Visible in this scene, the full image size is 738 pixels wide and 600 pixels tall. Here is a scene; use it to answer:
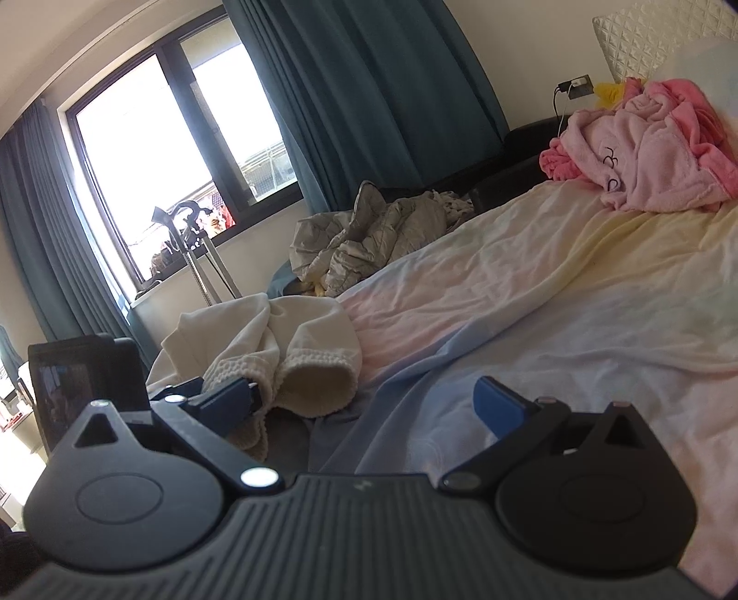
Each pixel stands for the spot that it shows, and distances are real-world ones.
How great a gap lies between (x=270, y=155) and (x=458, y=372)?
5.856 feet

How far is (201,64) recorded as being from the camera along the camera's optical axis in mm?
1543

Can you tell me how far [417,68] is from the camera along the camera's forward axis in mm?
1557

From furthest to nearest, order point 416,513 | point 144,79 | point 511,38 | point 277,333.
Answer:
point 144,79, point 511,38, point 277,333, point 416,513

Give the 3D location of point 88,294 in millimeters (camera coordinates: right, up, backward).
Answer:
(-1550, 16, -1507)

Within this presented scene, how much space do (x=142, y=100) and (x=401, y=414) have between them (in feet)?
7.465

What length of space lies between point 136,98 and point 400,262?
2.066 meters

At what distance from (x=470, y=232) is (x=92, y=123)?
2361 millimetres

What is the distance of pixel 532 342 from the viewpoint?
317mm

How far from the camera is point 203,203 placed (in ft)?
5.881

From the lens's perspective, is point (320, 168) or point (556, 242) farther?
point (320, 168)

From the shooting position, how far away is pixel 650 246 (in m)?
0.327

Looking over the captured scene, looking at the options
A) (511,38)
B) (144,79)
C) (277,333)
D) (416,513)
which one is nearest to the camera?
(416,513)

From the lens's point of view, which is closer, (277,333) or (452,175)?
(277,333)

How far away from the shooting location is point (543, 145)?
1.382 meters

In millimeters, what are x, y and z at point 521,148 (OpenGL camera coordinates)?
(857, 793, -1578)

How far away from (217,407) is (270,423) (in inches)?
11.62

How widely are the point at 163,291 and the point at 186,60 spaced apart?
1.402 metres

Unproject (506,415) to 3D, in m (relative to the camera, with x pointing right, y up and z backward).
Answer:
(0.047, -0.038, -0.099)

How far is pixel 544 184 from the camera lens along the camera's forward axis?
27.70 inches

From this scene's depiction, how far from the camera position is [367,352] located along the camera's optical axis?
45.0cm

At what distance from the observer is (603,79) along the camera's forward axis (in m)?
0.900
